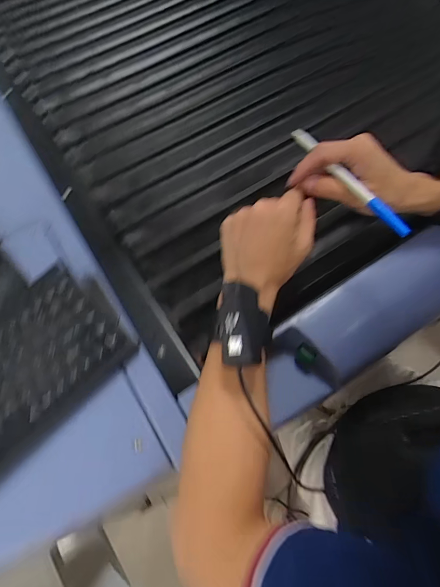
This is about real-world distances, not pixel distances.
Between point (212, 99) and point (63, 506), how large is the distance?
0.578m

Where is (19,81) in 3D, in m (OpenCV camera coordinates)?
(-0.355, -0.374, 0.632)

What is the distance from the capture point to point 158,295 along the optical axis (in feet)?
1.397

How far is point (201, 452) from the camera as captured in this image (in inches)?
12.63

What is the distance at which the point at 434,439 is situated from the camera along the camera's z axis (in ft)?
1.353

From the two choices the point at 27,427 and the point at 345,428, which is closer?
the point at 27,427

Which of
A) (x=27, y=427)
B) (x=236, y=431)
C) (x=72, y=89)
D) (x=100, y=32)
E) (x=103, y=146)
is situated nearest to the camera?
(x=236, y=431)

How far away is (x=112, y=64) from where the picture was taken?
63.5 centimetres

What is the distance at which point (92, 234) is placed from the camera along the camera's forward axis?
0.467m

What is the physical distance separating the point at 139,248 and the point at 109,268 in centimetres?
4.7

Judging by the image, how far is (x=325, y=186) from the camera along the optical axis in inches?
14.93

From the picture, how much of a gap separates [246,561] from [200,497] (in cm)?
6.6

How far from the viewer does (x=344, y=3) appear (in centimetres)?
63.2

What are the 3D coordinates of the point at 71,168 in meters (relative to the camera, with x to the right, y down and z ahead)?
(-0.220, -0.186, 0.531)

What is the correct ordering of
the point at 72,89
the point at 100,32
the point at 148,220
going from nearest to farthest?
the point at 148,220
the point at 72,89
the point at 100,32

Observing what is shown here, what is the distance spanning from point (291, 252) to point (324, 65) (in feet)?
1.343

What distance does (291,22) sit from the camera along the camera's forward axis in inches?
24.96

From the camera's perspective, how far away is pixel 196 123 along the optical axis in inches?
21.74

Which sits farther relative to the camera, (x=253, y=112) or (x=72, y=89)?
(x=72, y=89)

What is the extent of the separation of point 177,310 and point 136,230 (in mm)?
135

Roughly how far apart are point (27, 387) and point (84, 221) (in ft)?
0.737

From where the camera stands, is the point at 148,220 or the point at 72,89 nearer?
the point at 148,220

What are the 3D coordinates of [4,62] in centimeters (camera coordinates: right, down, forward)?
(-40.2, -43.1, 66.6)
